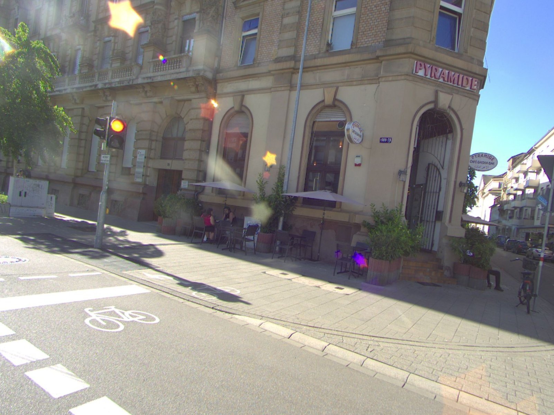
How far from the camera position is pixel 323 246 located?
11.0 metres

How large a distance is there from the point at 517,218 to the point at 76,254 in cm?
6480

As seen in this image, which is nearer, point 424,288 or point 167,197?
point 424,288

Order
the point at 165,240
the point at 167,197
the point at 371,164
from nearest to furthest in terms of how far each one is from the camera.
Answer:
the point at 371,164 → the point at 165,240 → the point at 167,197

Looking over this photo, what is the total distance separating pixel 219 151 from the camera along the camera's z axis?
14061 millimetres

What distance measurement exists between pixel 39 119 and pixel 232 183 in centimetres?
804

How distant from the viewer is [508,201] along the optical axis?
205ft

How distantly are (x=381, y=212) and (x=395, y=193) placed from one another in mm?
677

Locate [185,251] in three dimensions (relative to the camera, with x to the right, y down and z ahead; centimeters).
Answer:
(-257, 121, 987)

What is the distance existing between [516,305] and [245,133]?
1033 cm

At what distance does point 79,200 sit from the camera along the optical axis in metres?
20.1

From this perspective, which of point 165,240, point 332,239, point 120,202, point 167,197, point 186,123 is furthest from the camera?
point 120,202

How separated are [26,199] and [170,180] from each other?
5.43 meters

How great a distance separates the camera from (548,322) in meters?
6.97

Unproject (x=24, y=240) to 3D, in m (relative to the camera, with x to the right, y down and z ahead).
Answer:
(-6.40, 0.81, 9.15)

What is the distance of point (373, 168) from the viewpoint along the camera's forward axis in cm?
1004

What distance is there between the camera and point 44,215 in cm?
1457

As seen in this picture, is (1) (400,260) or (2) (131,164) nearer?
(1) (400,260)

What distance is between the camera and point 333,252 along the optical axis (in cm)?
1074

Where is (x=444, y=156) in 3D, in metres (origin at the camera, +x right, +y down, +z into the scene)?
(5.33, -1.56, 10.58)

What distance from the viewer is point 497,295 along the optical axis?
8.99m

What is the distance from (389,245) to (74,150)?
19.3m

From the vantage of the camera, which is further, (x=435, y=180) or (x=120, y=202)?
(x=120, y=202)
